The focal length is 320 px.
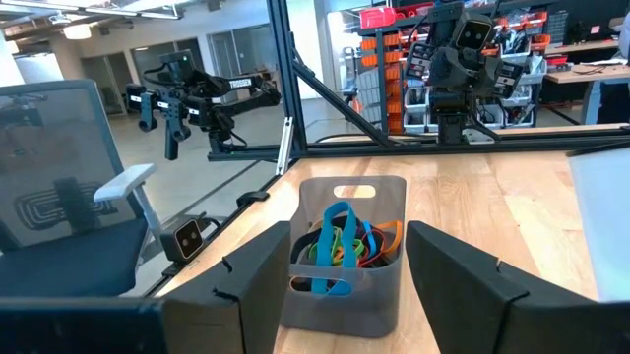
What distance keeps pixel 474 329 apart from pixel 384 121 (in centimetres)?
270.6

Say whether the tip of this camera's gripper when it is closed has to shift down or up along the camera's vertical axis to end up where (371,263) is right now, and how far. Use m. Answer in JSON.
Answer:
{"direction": "down", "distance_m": 0.074}

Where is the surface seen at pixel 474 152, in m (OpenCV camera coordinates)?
(0.339, -0.055, 0.675)

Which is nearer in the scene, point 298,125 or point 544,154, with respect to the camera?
point 544,154

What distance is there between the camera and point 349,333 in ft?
0.94

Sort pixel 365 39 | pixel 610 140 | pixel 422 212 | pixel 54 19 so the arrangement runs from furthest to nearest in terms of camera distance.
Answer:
pixel 54 19, pixel 365 39, pixel 610 140, pixel 422 212

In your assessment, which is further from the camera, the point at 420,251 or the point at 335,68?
the point at 335,68

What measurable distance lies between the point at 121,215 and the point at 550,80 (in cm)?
243.6

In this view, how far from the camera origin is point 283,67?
0.73m

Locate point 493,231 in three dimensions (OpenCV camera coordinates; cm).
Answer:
(22.7, 6.8, 40.5)

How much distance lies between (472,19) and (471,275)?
0.55 metres

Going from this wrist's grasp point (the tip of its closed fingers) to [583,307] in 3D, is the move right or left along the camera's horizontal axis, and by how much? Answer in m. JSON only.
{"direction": "right", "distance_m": 0.026}

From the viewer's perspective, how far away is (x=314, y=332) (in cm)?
29.5

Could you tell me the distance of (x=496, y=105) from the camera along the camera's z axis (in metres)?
2.08

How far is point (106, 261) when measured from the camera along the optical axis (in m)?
1.07

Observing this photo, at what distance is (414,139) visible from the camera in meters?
0.78

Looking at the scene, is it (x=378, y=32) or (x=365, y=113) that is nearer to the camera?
(x=378, y=32)

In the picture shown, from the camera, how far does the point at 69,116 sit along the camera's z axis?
1.17 metres

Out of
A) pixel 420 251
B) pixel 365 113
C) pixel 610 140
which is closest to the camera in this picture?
pixel 420 251

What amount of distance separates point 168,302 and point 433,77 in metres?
0.56

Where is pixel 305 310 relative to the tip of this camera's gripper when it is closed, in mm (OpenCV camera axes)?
(-20, 100, 175)

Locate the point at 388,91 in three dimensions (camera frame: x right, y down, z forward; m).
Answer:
(0.588, -0.711, 2.597)

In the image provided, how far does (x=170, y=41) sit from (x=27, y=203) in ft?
15.08

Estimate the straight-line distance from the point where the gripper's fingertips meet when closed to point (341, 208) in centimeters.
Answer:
30.0

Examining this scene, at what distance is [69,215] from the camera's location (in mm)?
1252

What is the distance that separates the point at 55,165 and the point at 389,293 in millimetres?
1416

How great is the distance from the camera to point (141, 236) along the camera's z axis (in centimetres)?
120.7
